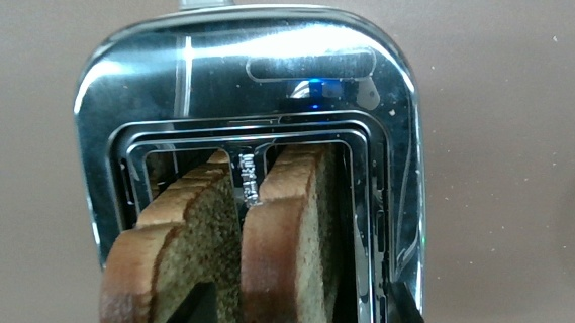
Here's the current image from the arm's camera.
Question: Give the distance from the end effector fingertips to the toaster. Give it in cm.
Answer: Around 9.2 cm

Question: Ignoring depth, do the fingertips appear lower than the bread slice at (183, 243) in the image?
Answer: Yes

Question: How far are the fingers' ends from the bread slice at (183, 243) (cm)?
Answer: Around 5.4 cm

